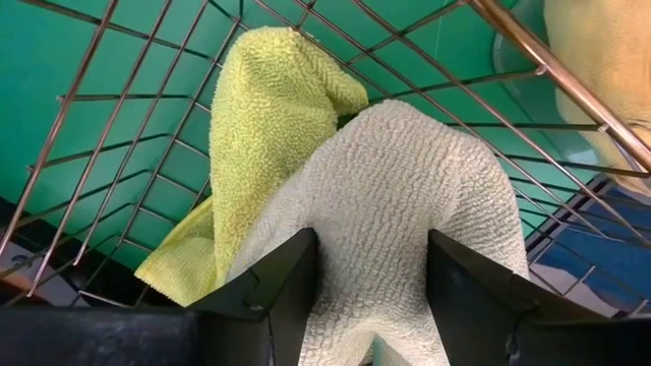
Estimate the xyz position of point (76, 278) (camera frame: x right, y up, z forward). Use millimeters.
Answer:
(-160, -58, 207)

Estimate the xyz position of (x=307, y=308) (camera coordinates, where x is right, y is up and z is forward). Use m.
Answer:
(-0.006, -0.034, 0.091)

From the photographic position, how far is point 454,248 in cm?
8.6

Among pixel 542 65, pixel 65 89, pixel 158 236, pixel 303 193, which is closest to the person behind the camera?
pixel 542 65

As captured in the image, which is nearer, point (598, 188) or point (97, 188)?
point (97, 188)

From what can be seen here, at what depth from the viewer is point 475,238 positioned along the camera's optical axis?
0.10 m

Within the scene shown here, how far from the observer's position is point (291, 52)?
15.5 centimetres

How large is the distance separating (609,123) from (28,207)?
292mm

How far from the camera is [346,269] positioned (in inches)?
3.80

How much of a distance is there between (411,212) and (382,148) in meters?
0.02

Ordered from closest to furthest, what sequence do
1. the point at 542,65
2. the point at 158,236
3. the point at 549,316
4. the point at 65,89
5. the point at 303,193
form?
the point at 549,316 → the point at 542,65 → the point at 303,193 → the point at 65,89 → the point at 158,236

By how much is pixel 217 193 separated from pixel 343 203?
0.308 ft

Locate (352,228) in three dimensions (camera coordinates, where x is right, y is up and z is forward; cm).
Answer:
(0.7, -1.3, 9.9)

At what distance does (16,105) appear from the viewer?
0.18m

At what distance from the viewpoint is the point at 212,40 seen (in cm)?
18.4

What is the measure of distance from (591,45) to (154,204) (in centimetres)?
25.7

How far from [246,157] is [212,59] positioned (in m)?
0.07

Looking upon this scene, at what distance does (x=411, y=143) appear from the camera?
0.350ft

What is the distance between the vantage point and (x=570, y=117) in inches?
6.99

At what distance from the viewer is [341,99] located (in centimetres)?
18.4

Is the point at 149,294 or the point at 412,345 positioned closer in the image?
the point at 412,345

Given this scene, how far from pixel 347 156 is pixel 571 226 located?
24.3 centimetres
